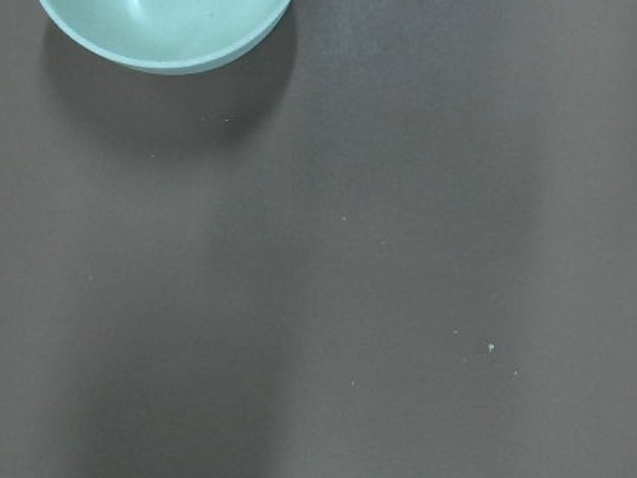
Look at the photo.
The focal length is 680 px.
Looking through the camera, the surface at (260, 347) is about 13.8 inches away.
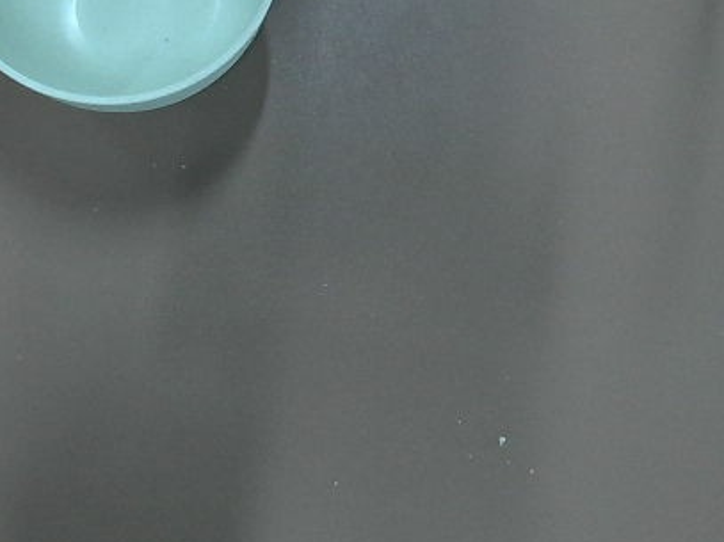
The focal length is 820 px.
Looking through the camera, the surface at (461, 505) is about 13.8 inches away.
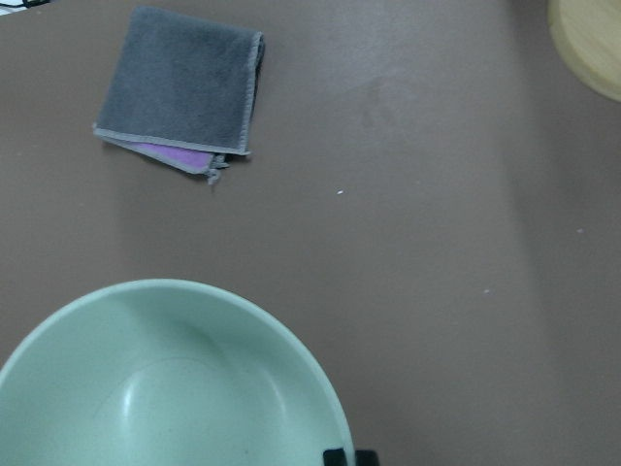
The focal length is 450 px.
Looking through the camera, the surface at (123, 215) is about 15.2 inches away.
